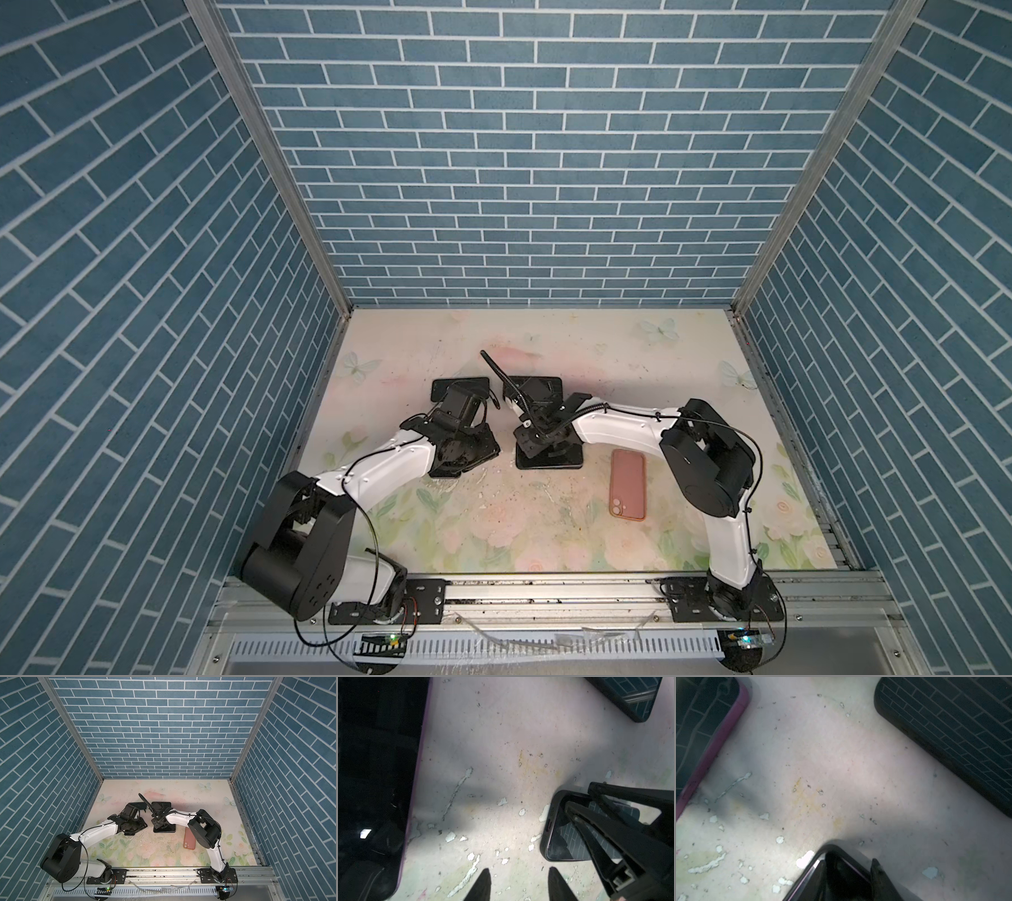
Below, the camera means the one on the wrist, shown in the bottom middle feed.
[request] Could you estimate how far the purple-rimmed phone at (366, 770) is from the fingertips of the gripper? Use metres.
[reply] 0.104
